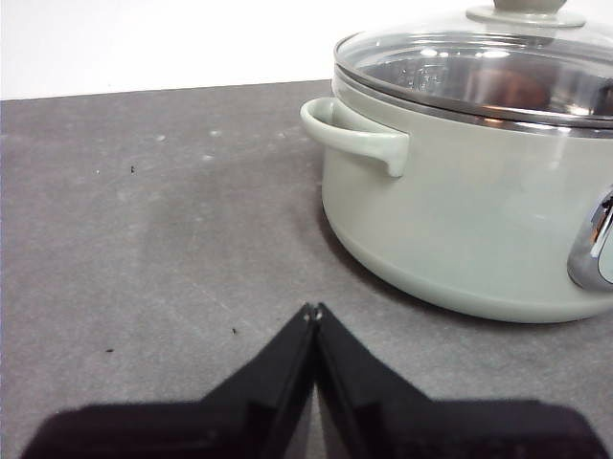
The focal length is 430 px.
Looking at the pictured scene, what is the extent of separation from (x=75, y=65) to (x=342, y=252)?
53.8 centimetres

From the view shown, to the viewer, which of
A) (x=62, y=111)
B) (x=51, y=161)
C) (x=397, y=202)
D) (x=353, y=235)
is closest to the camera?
(x=397, y=202)

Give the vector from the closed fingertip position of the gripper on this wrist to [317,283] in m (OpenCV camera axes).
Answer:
(0.003, 0.011, 0.176)

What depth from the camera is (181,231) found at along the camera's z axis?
1.179ft

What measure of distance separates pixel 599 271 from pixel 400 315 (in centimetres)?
11.4

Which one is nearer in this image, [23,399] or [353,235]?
[23,399]

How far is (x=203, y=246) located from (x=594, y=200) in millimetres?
260

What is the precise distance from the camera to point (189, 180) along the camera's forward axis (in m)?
0.435

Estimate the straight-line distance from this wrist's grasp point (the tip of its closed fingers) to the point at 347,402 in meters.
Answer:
0.055

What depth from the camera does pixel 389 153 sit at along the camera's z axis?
0.227m

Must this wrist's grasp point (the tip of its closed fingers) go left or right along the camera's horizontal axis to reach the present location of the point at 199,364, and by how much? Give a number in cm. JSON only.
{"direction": "left", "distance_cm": 6.5}

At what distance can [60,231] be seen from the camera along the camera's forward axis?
0.356 meters

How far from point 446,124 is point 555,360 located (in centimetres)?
15.6

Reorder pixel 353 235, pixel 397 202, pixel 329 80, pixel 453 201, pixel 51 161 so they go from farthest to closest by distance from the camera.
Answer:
1. pixel 329 80
2. pixel 51 161
3. pixel 353 235
4. pixel 397 202
5. pixel 453 201

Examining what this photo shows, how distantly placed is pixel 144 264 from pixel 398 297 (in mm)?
187

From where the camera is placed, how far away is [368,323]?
278 millimetres

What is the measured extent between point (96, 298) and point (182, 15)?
503mm

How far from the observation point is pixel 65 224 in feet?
1.200

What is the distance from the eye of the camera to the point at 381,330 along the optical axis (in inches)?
10.76

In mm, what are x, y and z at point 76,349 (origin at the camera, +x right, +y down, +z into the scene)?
(-140, 70, 257)

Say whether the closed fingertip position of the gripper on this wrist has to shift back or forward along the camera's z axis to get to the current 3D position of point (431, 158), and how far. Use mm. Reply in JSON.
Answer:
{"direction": "forward", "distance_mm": 89}

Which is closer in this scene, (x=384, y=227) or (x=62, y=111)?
(x=384, y=227)

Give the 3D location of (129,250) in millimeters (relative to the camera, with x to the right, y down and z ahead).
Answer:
(-142, 15, 338)

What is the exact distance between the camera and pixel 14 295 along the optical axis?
0.294 metres

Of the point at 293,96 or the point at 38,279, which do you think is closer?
the point at 38,279

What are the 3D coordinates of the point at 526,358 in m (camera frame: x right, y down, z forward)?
(0.125, 0.076, 0.257)

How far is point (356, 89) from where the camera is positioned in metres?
0.249
